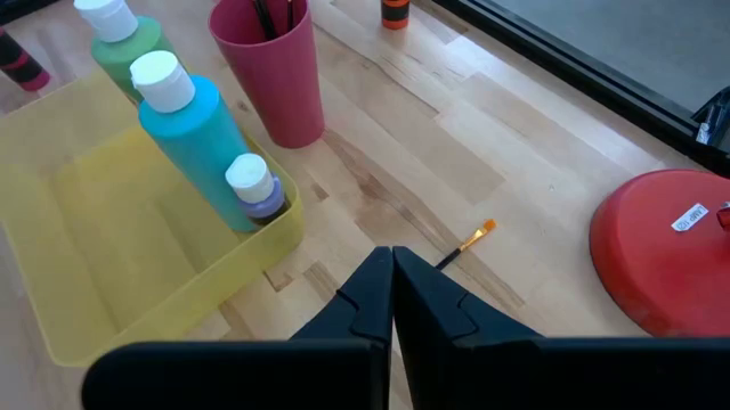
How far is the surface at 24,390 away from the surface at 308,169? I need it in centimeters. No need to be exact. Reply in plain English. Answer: The distance separating the surface at 24,390 and the surface at 308,169 is roughly 28 cm.
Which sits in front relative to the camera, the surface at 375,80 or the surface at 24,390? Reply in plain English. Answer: Out of the surface at 375,80 and the surface at 24,390, closest to the camera is the surface at 24,390.
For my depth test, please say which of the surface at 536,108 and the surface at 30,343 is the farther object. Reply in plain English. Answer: Between the surface at 536,108 and the surface at 30,343, the more distant from the lens is the surface at 536,108.
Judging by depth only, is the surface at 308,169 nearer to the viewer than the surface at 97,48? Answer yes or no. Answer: No
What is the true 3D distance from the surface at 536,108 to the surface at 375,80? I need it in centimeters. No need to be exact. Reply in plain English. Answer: The 3D distance between the surface at 536,108 and the surface at 375,80 comes to 17 cm.
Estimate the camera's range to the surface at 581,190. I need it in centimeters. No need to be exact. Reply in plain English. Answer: Along the camera's viewing axis, the surface at 581,190 is 33 cm out.
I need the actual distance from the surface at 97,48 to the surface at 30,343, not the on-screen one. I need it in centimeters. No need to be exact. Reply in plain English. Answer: A straight line from the surface at 97,48 to the surface at 30,343 would be 24 cm long.
